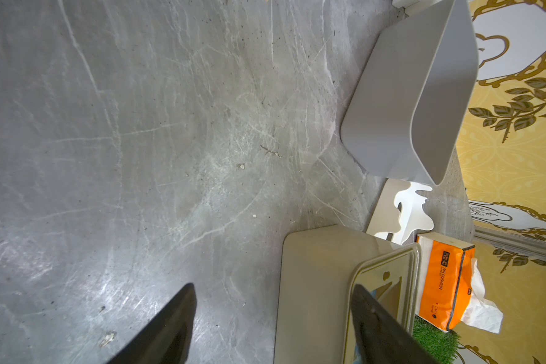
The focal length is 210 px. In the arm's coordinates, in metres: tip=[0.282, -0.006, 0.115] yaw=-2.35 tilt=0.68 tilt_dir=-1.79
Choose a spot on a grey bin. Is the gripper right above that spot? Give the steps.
Grey bin: pixel (403, 119)
Where the gripper would land: (202, 226)
Error right in the picture ≈ 0.174 m
Error up in the picture ≈ 0.090 m
Picture right, in the arm's axes = (cos(yaw), sin(yaw)) = (cos(-2.35), sin(-2.35)) = (-0.703, -0.711)
Picture up, in the arm's axes = (-sin(yaw), cos(yaw)) = (0.711, -0.703)
Move = error right × picture right + error up × picture up = 0.174 × (-0.703, -0.711) + 0.090 × (0.711, -0.703) = (-0.058, -0.187) m
Target = tip + move = (0.282, -0.006) + (-0.058, -0.187) = (0.224, -0.193) m
Length of the move = √((-0.058)² + (-0.187)²) = 0.196 m
Lined up (within 0.02 m)? 0.196 ≥ 0.02, so no
